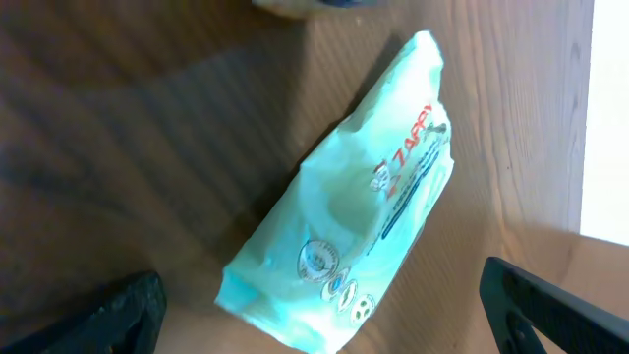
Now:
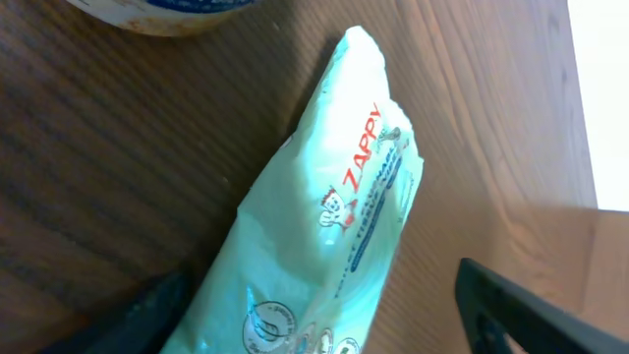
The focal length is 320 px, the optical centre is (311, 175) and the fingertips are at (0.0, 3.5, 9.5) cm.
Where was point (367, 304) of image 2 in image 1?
[387, 271]
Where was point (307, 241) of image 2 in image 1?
[356, 199]
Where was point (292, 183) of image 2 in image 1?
[351, 151]
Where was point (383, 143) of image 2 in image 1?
[430, 134]
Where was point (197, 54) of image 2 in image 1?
[302, 35]
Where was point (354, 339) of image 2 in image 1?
[372, 297]
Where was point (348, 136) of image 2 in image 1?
[403, 121]
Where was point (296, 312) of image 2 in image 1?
[340, 253]
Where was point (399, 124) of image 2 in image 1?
[445, 121]
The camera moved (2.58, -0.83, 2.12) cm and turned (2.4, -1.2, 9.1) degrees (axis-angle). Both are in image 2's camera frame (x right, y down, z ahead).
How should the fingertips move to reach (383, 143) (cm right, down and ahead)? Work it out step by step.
In image 1: (430, 134)
Lens distortion: small
Without the rotation = (430, 134) rotated by (-2.4, 1.2, -9.1) degrees = (430, 128)
Shift in x = 430 − 383 = 47 px
Pixels from centre = 430 − 311 = 119 px
Depth = (focal length × move right − pixels from centre × move ahead) / shift = (320 × 2.58 − 119 × 2.12) / 47 = (825.6 − 252.28) / 47 = 573.32 / 47 = 12.2 cm
Right of the camera = (x − centre x) × depth / focal length = (383 − 311) × 12.2 / 320 = 2.7 cm
Down from the camera = (y − centre y) × depth / focal length = (143 − 175) × 12.2 / 320 = -1.2 cm
From the fingertips = (right, down, depth) − fingertips = (2.7, -1.2, 12.2) − (0.0, 3.5, 9.5) = (2.7, -4.7, 2.7) cm
Between the fingers? no
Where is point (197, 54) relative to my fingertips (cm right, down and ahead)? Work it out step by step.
In image 1: (302, 35)
Lens distortion: small
Without the rotation = (302, 35) rotated by (-2.4, 1.2, -9.1) degrees = (288, 53)
Shift in x = 288 − 197 = 91 px
Pixels from centre = 288 − 311 = -23 px
Depth = (focal length × move right − pixels from centre × move ahead) / shift = (320 × 2.58 − (-23) × 2.12) / 91 = (825.6 − (-48.76)) / 91 = 874.36 / 91 = 9.6 cm
Right of the camera = (x − centre x) × depth / focal length = (197 − 311) × 9.6 / 320 = -3.4 cm
Down from the camera = (y − centre y) × depth / focal length = (54 − 175) × 9.6 / 320 = -3.6 cm
From the fingertips = (right, down, depth) − fingertips = (-3.4, -3.6, 9.6) − (0.0, 3.5, 9.5) = (-3.4, -7.1, 0.1) cm
Between the fingers? no
